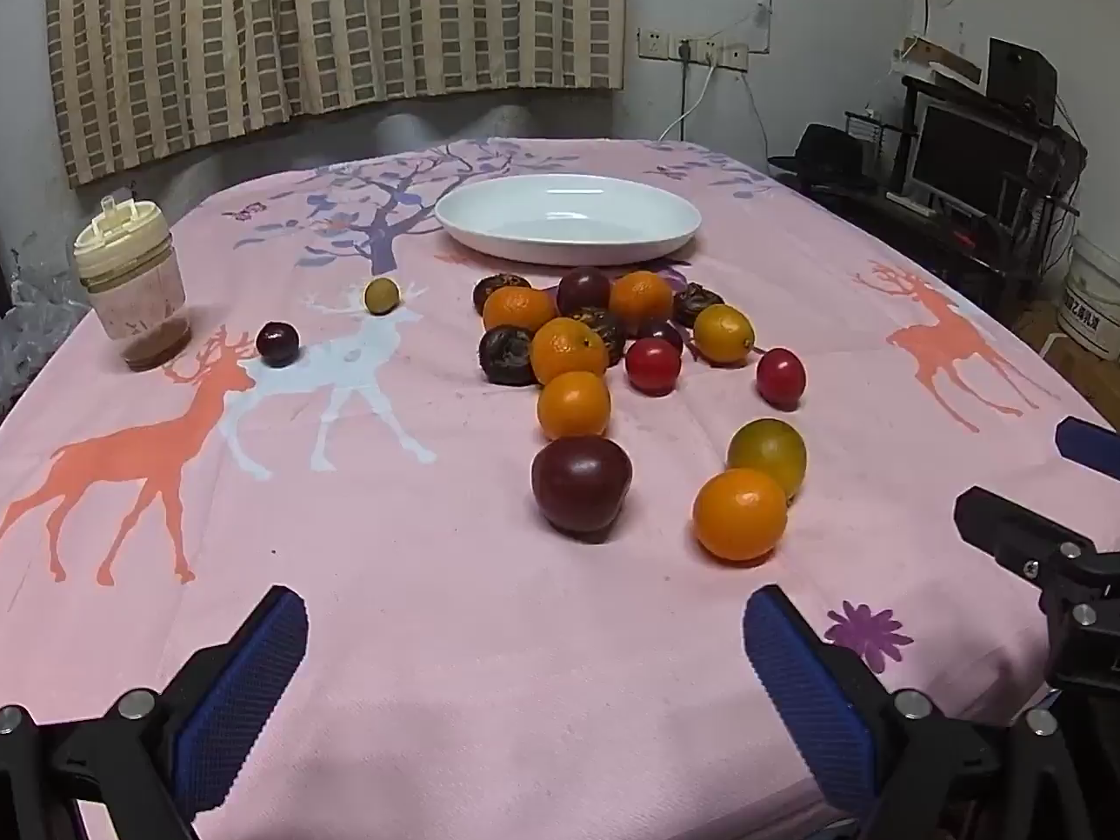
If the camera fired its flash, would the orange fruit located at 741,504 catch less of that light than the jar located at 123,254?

No.

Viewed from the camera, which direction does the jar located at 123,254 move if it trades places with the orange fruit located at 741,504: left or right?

Right.

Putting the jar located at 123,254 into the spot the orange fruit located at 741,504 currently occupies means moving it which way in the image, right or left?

Right.

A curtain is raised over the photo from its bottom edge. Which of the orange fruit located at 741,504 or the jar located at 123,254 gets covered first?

The orange fruit.

